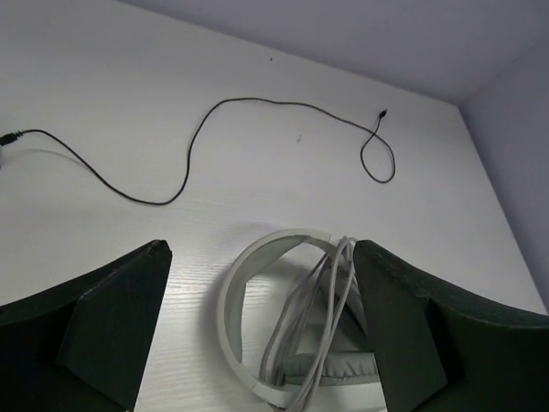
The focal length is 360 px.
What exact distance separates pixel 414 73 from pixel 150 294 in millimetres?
741

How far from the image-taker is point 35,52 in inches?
16.28

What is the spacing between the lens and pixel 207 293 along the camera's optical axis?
0.38 m

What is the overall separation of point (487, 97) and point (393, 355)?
0.84 m

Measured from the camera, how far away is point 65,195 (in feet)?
1.17

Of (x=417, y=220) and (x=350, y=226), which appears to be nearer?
(x=350, y=226)

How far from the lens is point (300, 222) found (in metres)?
0.47

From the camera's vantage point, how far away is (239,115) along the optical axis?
20.09 inches

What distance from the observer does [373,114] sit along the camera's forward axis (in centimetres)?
65.6

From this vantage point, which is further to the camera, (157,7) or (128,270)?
(157,7)

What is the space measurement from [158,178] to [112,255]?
10.5 centimetres

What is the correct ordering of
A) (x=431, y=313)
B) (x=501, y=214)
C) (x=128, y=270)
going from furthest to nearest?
(x=501, y=214) → (x=128, y=270) → (x=431, y=313)

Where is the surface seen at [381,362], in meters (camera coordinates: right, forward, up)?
(0.035, 0.115, -0.051)

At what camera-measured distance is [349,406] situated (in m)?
0.29

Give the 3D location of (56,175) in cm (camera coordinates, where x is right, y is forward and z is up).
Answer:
(-22.3, 36.3, 3.1)

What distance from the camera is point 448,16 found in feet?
2.01

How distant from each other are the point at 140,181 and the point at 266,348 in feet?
0.75

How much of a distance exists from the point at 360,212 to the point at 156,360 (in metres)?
0.34

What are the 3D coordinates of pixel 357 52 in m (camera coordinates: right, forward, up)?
(0.152, 0.656, 0.281)

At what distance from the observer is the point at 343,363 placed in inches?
12.02

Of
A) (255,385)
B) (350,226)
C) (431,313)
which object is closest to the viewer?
(431,313)

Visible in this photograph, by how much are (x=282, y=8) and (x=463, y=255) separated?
19.41 inches

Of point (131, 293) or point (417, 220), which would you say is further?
point (417, 220)
